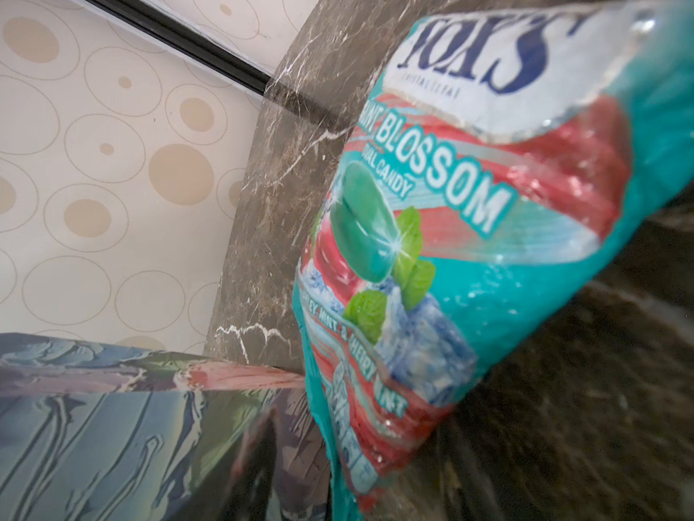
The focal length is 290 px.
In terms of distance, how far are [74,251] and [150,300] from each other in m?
0.131

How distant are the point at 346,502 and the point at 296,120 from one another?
0.329 meters

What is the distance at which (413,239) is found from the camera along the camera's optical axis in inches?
3.24

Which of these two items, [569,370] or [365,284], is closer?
[569,370]

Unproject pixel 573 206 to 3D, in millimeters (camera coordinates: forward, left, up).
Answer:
(53, -42, 10)

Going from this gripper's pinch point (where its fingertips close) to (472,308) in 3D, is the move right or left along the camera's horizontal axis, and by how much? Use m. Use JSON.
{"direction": "right", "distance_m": 0.027}

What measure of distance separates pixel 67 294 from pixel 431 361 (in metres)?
0.626

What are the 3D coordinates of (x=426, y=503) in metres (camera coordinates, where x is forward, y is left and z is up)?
(0.099, -0.027, -0.077)

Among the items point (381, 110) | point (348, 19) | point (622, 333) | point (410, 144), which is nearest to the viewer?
point (622, 333)

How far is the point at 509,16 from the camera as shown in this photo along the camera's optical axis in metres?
0.073

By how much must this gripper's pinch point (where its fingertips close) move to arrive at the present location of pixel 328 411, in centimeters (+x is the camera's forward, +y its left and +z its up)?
(2.5, 0.9, -0.8)

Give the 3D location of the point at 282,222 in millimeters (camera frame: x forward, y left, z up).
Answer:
(301, 66, 37)

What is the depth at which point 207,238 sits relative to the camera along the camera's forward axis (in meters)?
0.584

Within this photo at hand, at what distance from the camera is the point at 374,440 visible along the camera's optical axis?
0.284 feet

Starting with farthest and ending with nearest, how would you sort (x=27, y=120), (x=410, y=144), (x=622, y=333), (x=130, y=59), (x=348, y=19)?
(x=130, y=59) → (x=27, y=120) → (x=348, y=19) → (x=410, y=144) → (x=622, y=333)

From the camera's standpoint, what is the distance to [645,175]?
50 mm

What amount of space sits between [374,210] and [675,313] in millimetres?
76

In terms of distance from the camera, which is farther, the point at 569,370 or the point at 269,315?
the point at 269,315

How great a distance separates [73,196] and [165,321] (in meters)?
0.238

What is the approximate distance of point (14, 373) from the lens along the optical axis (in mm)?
104

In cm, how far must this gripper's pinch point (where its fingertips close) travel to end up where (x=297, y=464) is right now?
5.4

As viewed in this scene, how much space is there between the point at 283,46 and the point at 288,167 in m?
0.320

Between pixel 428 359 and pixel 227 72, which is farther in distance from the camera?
pixel 227 72

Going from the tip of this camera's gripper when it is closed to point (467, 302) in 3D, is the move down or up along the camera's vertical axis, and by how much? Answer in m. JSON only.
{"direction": "up", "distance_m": 0.041}

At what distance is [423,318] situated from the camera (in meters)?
0.076

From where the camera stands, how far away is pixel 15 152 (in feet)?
1.473

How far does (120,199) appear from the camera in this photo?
1.684ft
